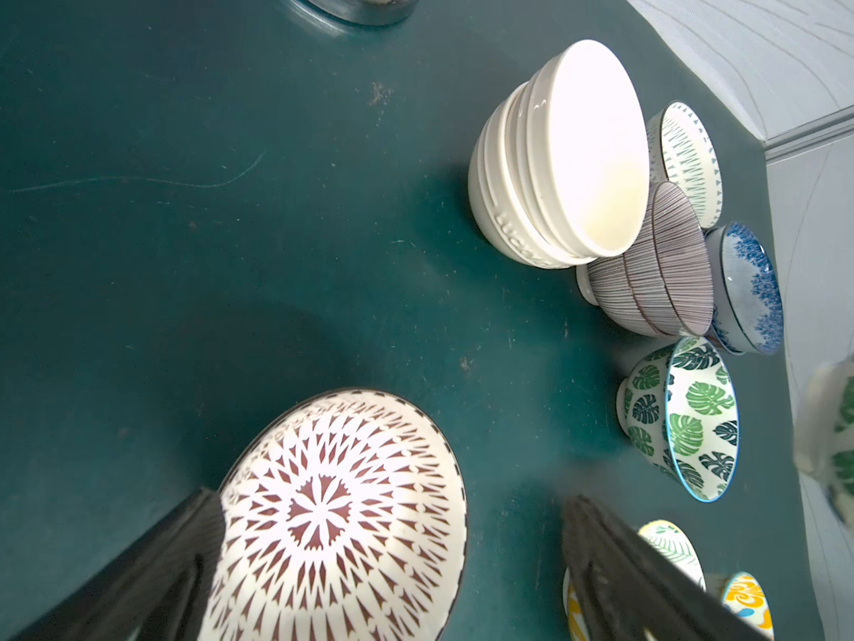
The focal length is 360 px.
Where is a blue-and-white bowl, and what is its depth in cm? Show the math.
Pixel: (756, 283)
Endpoints: (744, 225), (745, 352)
Span in pixels = sqrt((745 - 744)^2 + (352 - 225)^2) = 127 px
Actual span: about 11.7 cm
Depth = focal length * actual span / span in pixels = 360 * 11.7 / 127 = 33.2 cm
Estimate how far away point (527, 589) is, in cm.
24.5
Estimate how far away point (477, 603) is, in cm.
22.5
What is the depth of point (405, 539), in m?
0.176
